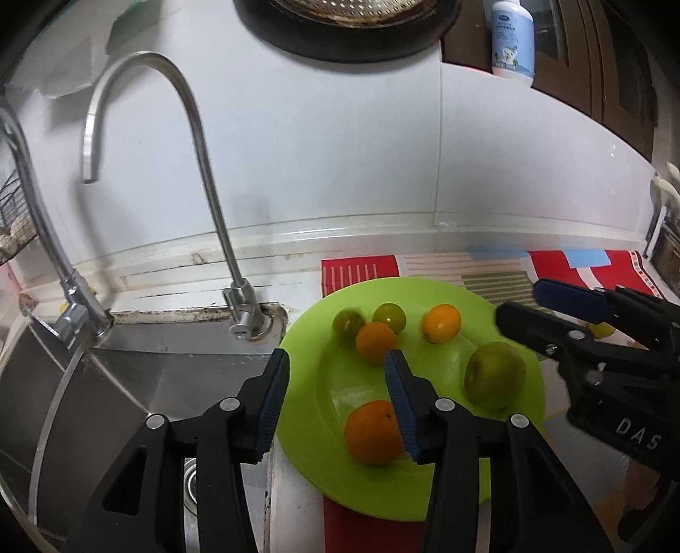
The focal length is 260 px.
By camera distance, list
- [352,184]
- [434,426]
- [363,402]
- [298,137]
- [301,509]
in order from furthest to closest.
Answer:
[352,184]
[298,137]
[363,402]
[301,509]
[434,426]

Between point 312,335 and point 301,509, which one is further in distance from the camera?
point 312,335

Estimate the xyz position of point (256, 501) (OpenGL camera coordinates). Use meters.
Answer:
(-0.056, -0.148, -0.131)

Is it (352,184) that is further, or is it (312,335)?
(352,184)

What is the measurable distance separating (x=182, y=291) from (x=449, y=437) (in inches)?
13.81

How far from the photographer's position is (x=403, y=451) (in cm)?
13.1

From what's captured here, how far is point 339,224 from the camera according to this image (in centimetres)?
30.4

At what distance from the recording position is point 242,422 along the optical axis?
73 mm

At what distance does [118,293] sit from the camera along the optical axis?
321 millimetres

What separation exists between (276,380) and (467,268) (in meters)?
0.277

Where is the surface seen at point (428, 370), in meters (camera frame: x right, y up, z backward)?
(0.075, -0.066, -0.197)

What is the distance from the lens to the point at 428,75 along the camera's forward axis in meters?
0.191

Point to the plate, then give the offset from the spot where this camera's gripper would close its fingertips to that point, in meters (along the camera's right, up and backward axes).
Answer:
[397, 493], offset (0.036, -0.087, 0.013)

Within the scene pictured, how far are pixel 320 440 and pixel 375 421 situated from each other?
0.043 m

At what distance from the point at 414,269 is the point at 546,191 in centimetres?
24.9

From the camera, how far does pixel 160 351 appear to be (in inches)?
9.99

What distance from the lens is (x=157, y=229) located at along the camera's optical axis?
0.290m

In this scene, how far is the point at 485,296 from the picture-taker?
0.263m
